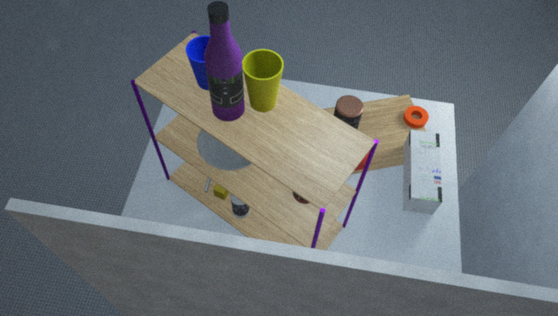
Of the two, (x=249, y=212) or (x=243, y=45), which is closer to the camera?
(x=249, y=212)

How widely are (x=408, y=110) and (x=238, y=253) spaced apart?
2.645ft

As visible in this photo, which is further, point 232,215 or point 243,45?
point 243,45

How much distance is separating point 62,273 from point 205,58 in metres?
1.36

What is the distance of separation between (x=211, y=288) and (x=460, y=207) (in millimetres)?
1167

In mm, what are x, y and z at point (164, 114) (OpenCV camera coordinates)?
(-329, -123, 1303)

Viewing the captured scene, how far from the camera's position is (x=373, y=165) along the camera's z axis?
1233mm

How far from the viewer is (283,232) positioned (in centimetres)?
111.9

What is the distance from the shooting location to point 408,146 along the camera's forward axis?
3.960 feet

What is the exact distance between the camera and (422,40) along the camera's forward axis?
242.7 centimetres

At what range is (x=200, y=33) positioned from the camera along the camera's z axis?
7.889ft

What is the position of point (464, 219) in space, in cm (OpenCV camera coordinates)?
(68.0, 22.6, 167.0)

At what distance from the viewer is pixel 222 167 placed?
0.97 metres

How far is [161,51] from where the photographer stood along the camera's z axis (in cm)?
233.0

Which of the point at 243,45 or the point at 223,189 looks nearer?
the point at 223,189

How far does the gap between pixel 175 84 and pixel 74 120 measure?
56.27 inches

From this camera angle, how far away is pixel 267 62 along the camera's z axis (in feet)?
2.63

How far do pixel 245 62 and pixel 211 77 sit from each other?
0.07 metres

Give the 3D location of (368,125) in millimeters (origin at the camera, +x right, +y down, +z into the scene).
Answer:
(255, -93, 1303)

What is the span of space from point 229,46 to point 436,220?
0.74 metres

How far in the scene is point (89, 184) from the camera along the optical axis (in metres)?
1.92
